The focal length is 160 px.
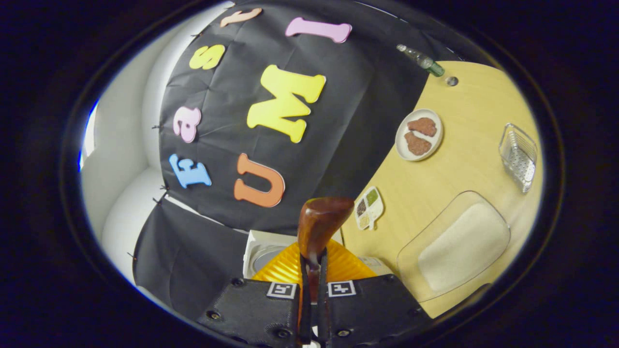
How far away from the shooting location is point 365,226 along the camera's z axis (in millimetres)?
551

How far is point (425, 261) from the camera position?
0.790 feet

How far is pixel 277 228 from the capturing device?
2.825 feet

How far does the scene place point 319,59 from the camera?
0.46m

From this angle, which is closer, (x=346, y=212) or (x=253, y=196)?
(x=346, y=212)

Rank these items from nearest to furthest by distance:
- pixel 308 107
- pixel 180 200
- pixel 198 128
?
1. pixel 308 107
2. pixel 198 128
3. pixel 180 200

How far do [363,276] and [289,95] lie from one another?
0.69 meters

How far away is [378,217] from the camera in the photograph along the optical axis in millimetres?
513

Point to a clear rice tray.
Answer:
(454, 244)

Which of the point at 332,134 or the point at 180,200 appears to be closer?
the point at 332,134

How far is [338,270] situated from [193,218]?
43.04 inches

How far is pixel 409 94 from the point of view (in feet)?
1.56

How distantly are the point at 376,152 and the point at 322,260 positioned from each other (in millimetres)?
642

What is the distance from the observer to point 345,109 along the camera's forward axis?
57.2cm

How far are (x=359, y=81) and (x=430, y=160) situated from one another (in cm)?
43.2

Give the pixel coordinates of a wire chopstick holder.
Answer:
(518, 155)

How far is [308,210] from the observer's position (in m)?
0.08

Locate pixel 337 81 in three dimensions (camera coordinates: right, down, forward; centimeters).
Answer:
(10.9, -43.5, 50.9)

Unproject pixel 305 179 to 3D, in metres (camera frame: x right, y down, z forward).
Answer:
(-0.023, 0.011, 0.761)

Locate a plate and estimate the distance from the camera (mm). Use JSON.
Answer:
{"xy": [418, 134], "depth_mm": 410}
